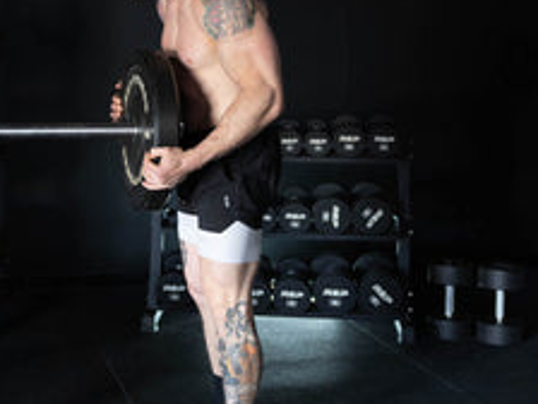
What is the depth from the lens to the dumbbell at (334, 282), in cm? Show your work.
Edge pixels: (334, 255), (334, 316)
Real size parallel to the image plane ≈ 23.3 cm
Size in pixels = 316 - 255 = 61 px
Focal length ≈ 880 px
Depth = focal length × real size / size in pixels = 880 × 23.3 / 61 = 336.1 cm
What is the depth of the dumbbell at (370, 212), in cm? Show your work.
Edge pixels: (373, 184), (373, 234)
Real size parallel to the image plane ≈ 19.3 cm
Size in pixels = 234 - 184 = 50 px
Depth = focal length × real size / size in pixels = 880 × 19.3 / 50 = 339.7 cm
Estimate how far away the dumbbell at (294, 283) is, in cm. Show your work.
Edge pixels: (291, 258), (291, 315)
Real size parallel to the image plane ≈ 22.0 cm
Size in pixels = 315 - 258 = 57 px
Depth = focal length × real size / size in pixels = 880 × 22.0 / 57 = 339.6 cm
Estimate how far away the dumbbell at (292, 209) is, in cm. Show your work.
Edge pixels: (294, 187), (294, 232)
Real size parallel to the image plane ≈ 17.3 cm
Size in pixels = 232 - 187 = 45 px
Depth = focal length × real size / size in pixels = 880 × 17.3 / 45 = 338.3 cm
